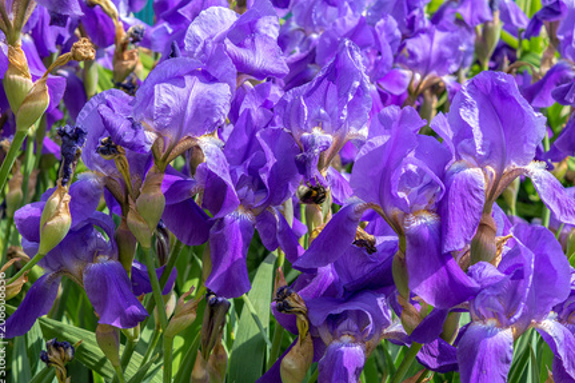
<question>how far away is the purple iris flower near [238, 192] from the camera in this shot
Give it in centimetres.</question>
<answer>59.6</answer>
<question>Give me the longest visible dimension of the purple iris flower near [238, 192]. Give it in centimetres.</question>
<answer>11.0</answer>
